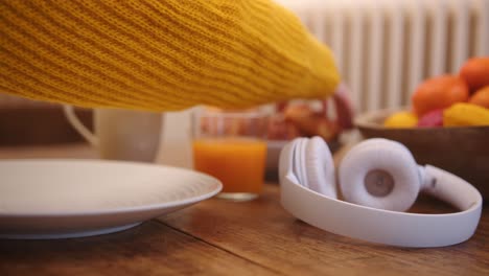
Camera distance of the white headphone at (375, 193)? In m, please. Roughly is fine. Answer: 0.81 metres
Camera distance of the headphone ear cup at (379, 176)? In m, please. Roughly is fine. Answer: 0.80 metres
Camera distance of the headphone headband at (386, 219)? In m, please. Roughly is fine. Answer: 0.71 metres
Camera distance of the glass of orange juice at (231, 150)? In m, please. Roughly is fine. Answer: 0.96 metres
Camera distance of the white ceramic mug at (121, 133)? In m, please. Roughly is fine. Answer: 1.06 metres
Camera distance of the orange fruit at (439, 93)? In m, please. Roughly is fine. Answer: 0.96 metres
